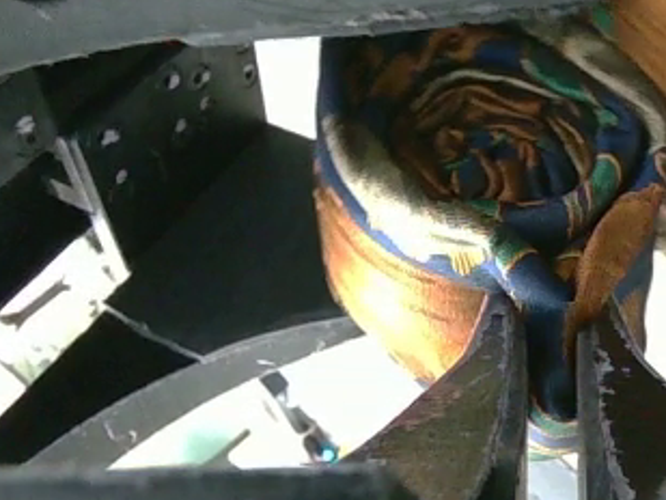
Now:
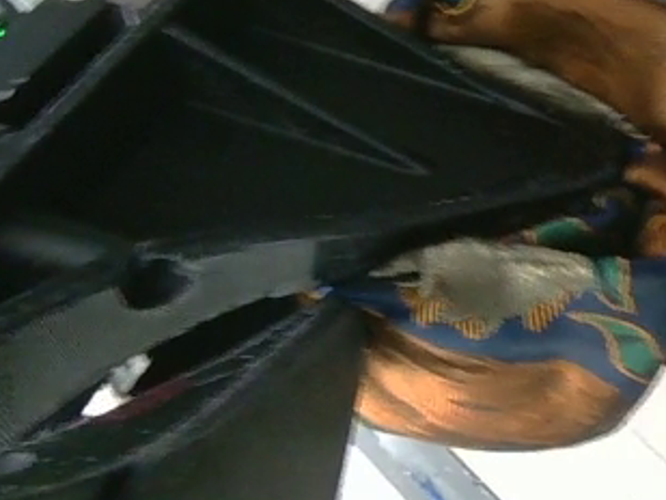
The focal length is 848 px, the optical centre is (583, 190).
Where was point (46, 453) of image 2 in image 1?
on the gripper
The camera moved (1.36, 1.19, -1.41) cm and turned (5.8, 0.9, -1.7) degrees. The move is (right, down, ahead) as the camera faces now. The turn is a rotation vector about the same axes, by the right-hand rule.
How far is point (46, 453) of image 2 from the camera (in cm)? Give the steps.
Match in image 1: it moves with the camera, so can't triangulate
Depth ≈ 7.7 cm
